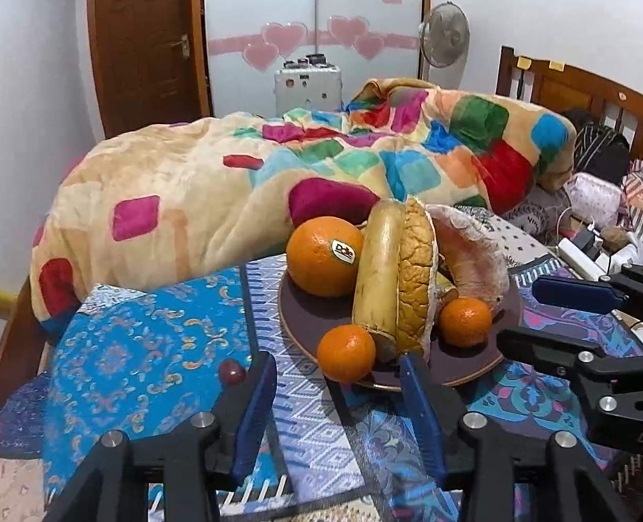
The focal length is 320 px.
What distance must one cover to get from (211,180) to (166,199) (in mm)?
84

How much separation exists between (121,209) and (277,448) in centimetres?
48.9

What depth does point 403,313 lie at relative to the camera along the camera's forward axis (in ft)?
0.559

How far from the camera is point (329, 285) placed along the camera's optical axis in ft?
0.769

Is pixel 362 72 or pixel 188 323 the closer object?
pixel 188 323

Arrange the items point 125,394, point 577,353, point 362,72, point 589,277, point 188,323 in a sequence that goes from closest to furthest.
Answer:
point 577,353
point 125,394
point 188,323
point 589,277
point 362,72

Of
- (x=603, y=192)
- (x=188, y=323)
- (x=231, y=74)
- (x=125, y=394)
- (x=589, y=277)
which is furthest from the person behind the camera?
(x=231, y=74)

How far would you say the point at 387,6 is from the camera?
158.8cm

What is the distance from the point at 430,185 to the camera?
559mm

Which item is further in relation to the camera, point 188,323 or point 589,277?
point 589,277

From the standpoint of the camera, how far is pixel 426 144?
706mm

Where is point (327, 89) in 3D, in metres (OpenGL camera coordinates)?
(0.019, 0.921, -1.532)

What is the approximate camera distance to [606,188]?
0.645m

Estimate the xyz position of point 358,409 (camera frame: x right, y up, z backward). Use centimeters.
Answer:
(2.2, -9.1, -18.0)

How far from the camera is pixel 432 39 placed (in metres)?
1.334

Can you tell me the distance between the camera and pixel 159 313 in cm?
25.4

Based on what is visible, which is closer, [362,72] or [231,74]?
[231,74]

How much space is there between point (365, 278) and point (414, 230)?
4.4 cm

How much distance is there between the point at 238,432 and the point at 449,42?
195.9cm

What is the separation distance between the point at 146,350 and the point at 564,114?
154.5 centimetres

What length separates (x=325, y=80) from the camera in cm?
150.2

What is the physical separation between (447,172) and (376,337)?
0.496 m

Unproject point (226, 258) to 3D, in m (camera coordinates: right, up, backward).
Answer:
(-0.137, 0.004, -0.446)
